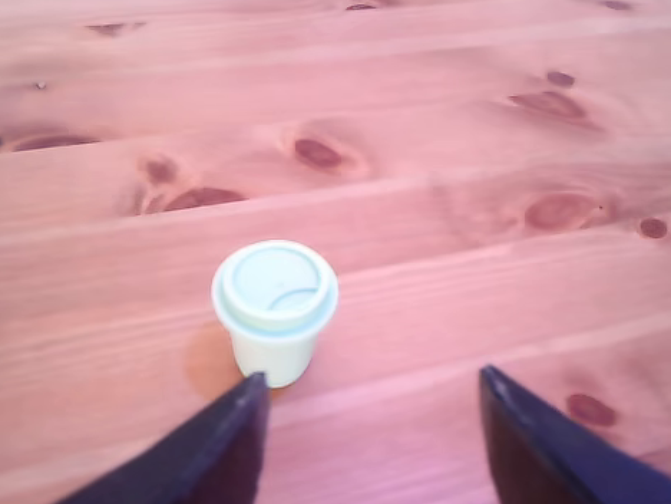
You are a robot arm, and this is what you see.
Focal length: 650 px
- What distance separates pixel (23, 201) from the camera? No need to be exact.
- About 10 inches.
- Is pixel (386, 272) less than 6 inches away from where the picture was taken? Answer yes or no.
- No.
- How far does pixel (439, 168) lie from the point of view of this shot? No need to be exact.
- About 11 inches.
- need distance pixel (386, 272) to pixel (373, 145)
No need to be exact.
- Looks like 3 inches.
